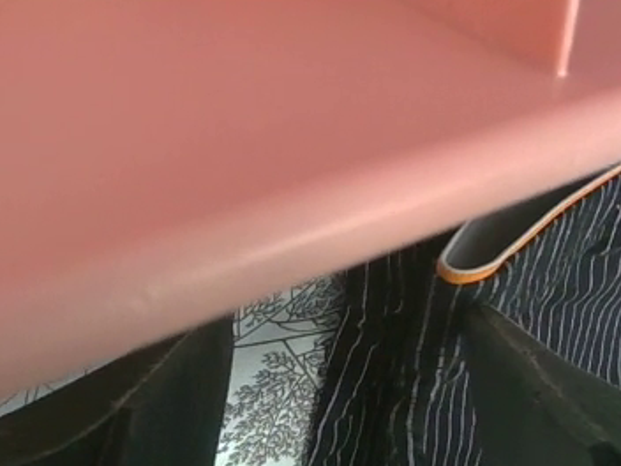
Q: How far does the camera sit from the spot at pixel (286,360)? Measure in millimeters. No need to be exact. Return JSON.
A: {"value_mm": 172}
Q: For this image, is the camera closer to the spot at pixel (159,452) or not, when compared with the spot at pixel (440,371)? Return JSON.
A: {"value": true}
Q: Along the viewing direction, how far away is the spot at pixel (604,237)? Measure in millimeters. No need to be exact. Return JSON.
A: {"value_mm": 188}
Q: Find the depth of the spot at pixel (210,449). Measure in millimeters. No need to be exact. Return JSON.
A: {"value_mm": 130}
